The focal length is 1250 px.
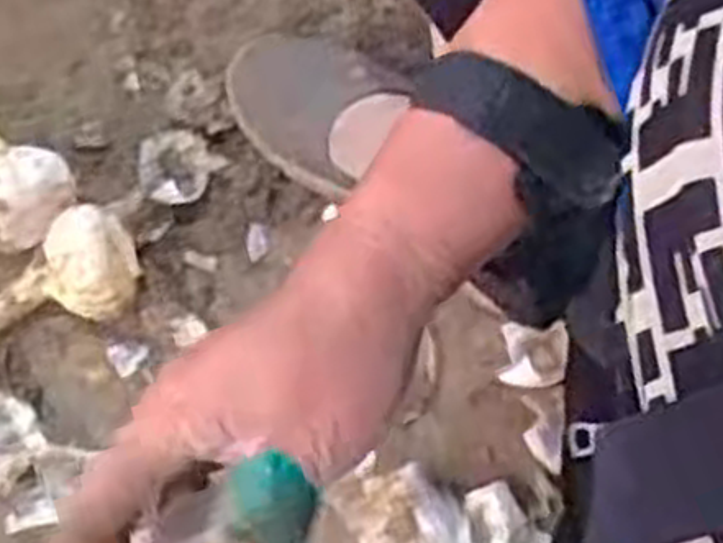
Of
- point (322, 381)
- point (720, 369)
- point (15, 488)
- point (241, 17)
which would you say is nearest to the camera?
point (720, 369)

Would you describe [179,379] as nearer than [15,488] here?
Yes

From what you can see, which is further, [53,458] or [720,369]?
[53,458]

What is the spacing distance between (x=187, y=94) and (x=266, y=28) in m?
0.070

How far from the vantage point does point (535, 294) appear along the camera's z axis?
437mm

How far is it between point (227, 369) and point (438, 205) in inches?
3.04

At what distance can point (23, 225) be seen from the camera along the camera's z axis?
0.699m

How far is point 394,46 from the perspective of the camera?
0.796 meters

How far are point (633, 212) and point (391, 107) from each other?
0.425 metres

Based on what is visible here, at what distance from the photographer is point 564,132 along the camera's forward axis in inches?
14.75

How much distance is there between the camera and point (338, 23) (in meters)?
0.806

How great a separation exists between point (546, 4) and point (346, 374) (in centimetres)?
13.2

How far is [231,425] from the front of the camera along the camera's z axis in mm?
353

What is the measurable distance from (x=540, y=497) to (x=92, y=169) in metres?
0.328

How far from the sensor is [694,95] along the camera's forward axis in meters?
0.295

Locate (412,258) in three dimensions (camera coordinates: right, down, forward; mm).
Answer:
(14, -4, 365)

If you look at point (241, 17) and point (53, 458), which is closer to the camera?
point (53, 458)

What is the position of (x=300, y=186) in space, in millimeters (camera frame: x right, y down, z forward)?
(-37, -52, 756)

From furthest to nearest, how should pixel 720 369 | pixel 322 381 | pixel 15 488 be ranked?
1. pixel 15 488
2. pixel 322 381
3. pixel 720 369

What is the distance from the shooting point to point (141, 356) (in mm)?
711

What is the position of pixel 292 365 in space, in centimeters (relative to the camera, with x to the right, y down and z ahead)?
(-2.0, 2.7, 35.8)

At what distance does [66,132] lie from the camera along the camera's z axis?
2.491 feet

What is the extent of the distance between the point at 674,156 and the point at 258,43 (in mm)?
525
